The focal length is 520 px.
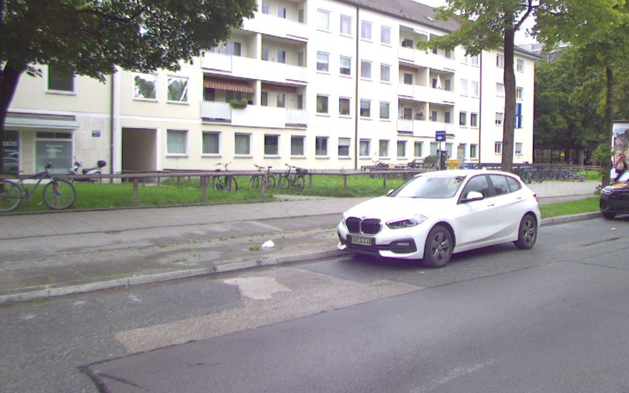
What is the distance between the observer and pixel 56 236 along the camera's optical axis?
30.6 feet

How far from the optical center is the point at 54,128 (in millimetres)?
25638

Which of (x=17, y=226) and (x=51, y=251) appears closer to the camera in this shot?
(x=51, y=251)

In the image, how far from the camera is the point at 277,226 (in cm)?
1095

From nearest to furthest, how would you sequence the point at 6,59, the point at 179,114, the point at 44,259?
the point at 44,259 → the point at 6,59 → the point at 179,114

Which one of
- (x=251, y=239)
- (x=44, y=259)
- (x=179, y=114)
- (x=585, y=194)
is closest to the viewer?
(x=44, y=259)

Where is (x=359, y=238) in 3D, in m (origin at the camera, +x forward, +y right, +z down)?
(7.98, 0.69, 0.62)

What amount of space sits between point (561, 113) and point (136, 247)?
60743mm

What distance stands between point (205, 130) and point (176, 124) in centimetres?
197

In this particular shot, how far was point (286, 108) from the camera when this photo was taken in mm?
34436

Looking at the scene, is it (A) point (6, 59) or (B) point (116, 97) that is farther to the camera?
(B) point (116, 97)

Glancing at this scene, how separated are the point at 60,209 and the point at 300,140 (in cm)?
2521

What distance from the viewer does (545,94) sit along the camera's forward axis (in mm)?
58062

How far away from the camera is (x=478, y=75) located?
48985 mm

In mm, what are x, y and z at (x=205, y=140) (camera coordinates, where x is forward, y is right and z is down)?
(31416, -6549, -3249)

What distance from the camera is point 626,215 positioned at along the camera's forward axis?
15144 millimetres

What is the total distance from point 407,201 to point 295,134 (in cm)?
2768

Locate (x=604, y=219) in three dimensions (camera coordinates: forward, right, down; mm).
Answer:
(14594, 8292, 630)

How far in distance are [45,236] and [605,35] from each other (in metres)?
16.7

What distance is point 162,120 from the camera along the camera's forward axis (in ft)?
95.5

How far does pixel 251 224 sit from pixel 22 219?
4.64 metres

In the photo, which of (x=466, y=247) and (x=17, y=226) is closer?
(x=466, y=247)

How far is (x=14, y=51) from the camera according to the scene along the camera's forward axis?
1068 cm
